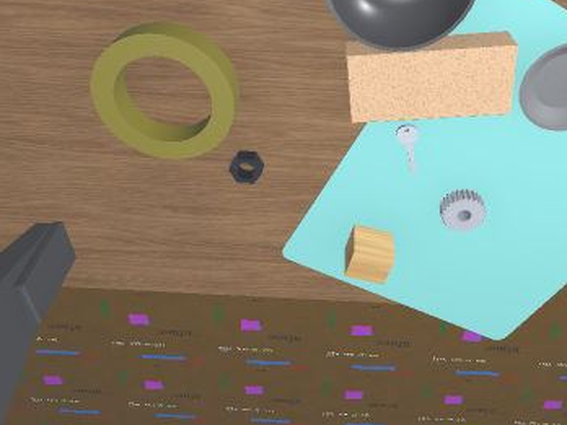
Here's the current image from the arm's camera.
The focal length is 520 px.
the key lateral side vs the fingertips	right
the point at (530, 225) lateral side vs the fingertips	right
the key forward separation from fingertips along the gripper's pointing direction (cm)	29.8
the gear/the box @ (432, 78) closer to jaws	box
